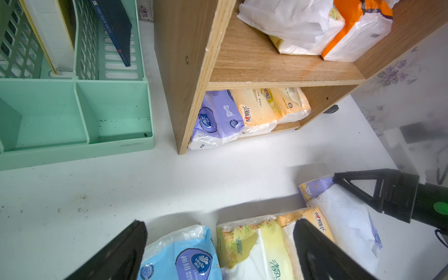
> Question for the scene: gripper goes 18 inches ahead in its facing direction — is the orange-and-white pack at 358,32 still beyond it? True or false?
False
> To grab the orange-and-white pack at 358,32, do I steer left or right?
Right
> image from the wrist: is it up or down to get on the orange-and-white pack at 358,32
Up
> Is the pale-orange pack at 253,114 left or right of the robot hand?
Right
